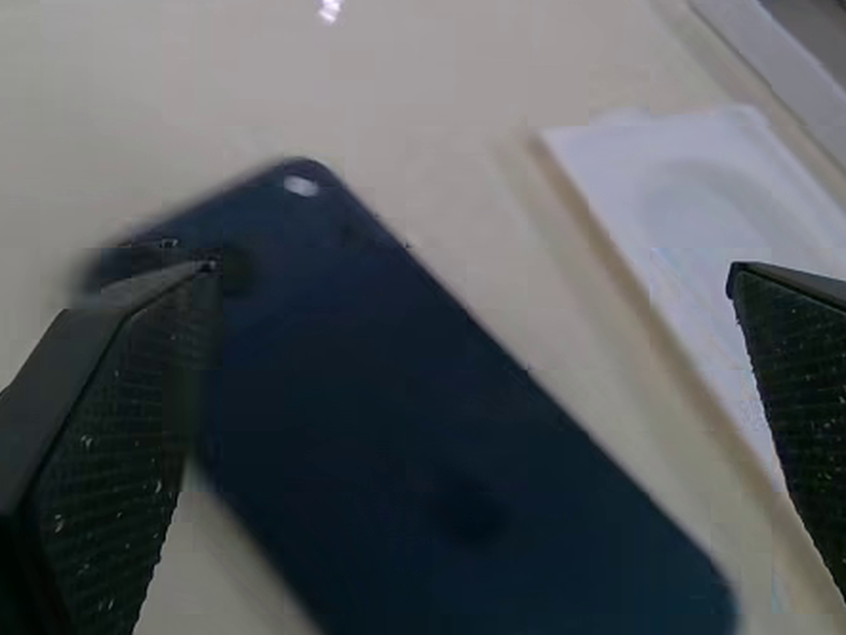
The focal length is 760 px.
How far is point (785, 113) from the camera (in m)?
0.30
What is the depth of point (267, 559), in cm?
15.2
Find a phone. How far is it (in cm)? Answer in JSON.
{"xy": [441, 517], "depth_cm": 16.3}
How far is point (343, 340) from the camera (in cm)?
18.3
